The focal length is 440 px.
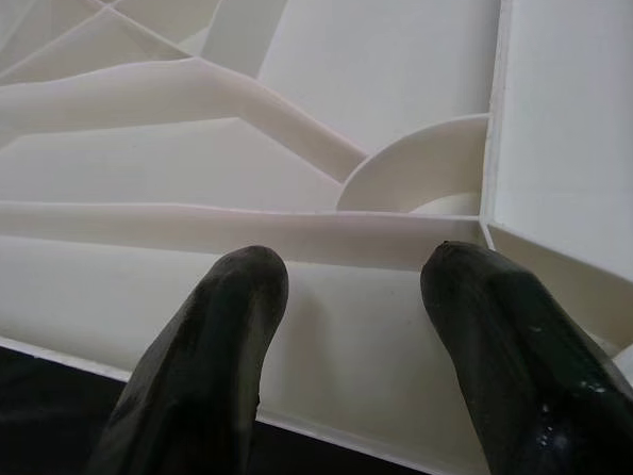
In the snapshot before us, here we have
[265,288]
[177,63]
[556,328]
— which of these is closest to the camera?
[556,328]

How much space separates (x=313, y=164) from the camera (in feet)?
0.510

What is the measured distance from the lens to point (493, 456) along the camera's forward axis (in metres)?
0.069

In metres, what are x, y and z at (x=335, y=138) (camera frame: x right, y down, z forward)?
(0.007, -0.033, 0.143)

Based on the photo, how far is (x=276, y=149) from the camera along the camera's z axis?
162 millimetres

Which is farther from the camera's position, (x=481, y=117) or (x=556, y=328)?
(x=481, y=117)

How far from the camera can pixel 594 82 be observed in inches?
4.78

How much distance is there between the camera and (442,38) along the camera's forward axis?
15.1 cm

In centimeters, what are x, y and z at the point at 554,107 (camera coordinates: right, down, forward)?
(6.7, -3.7, 12.0)

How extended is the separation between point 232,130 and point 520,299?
13.2 cm

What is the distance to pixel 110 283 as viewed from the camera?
0.540ft

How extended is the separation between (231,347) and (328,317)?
6.1cm

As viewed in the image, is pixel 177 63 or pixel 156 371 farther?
pixel 177 63

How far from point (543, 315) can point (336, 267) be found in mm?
72

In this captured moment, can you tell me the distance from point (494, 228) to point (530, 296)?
0.123 ft

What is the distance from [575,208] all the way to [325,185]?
0.076m

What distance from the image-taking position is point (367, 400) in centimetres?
10.7

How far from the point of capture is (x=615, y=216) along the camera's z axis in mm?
102

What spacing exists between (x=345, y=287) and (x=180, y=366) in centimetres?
7.1

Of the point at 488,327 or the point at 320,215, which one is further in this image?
the point at 320,215

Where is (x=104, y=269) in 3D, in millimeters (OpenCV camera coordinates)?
(-83, 13, 169)

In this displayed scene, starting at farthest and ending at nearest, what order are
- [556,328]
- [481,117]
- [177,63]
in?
[177,63], [481,117], [556,328]

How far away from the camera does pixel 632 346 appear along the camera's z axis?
0.263ft
